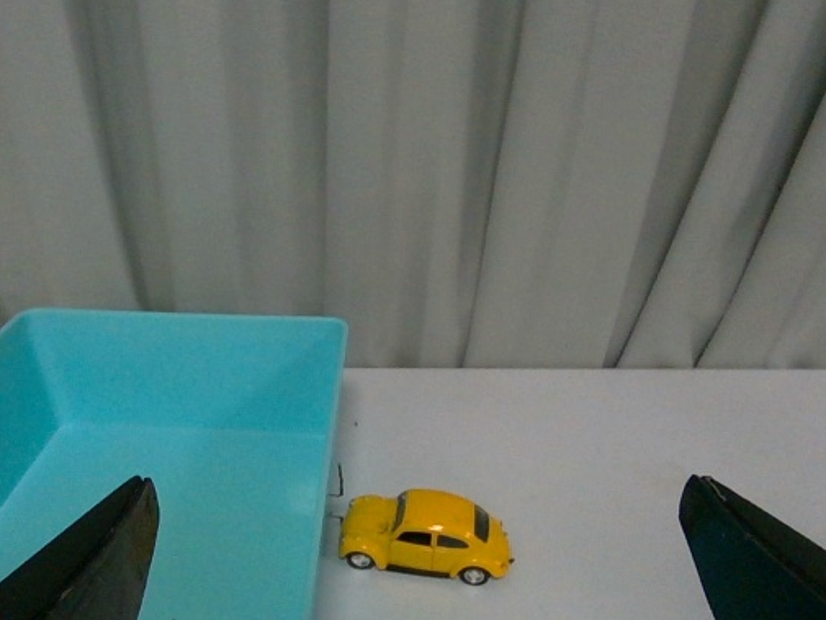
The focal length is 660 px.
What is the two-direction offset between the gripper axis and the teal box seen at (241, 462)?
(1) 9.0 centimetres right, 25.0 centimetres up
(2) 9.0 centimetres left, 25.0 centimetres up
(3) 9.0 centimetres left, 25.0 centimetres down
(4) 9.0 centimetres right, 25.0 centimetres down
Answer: 3
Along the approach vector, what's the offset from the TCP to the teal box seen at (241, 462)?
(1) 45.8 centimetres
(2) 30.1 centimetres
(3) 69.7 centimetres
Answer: 2
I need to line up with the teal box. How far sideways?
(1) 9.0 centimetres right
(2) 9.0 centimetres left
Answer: 2
